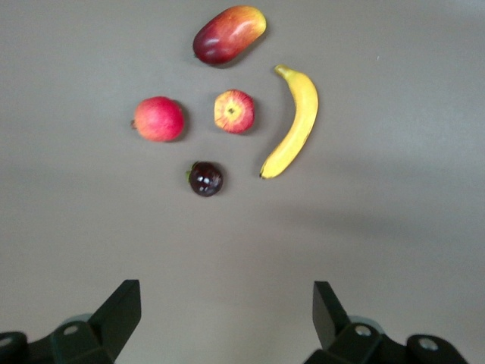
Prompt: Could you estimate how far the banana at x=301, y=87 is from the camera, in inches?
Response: Roughly 18 inches

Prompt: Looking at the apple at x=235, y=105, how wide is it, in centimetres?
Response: Roughly 6 centimetres

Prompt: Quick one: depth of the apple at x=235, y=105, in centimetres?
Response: Roughly 45 centimetres

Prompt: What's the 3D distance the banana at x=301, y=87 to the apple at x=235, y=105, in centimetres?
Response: Roughly 11 centimetres

